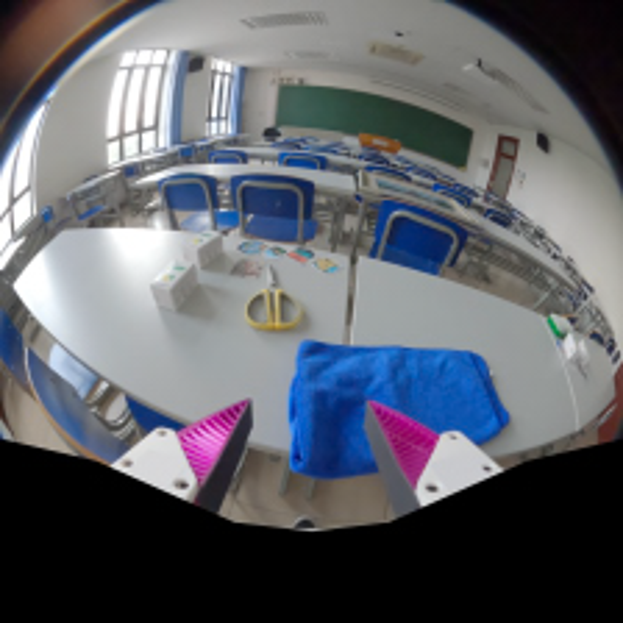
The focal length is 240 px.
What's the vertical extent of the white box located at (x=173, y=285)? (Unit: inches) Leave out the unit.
1.7
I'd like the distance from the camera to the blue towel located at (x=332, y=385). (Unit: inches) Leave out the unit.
10.0
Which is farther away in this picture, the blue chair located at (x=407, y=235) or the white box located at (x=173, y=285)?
blue chair
